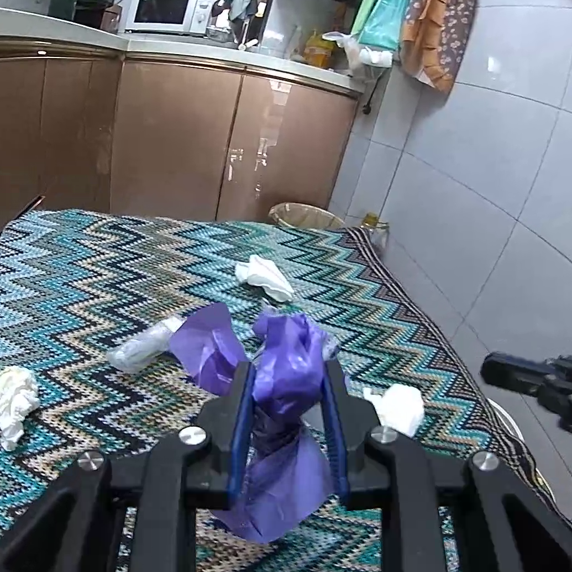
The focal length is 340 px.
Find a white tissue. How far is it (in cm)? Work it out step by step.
Position in the image: (261, 272)
Endpoints: (238, 262), (293, 290)
Size in the image = sqrt((293 - 238)^2 + (290 - 262)^2) = 62 px
Physical size: about 7.9 cm
Distance = focal length * physical size / size in the image = 340 * 7.9 / 62 = 43.3 cm
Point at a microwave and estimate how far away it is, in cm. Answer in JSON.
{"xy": [181, 10], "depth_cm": 120.0}
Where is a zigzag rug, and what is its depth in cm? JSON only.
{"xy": [67, 285], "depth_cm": 32.5}
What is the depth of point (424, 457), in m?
0.070
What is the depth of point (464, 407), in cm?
31.8
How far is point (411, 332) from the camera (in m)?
0.410
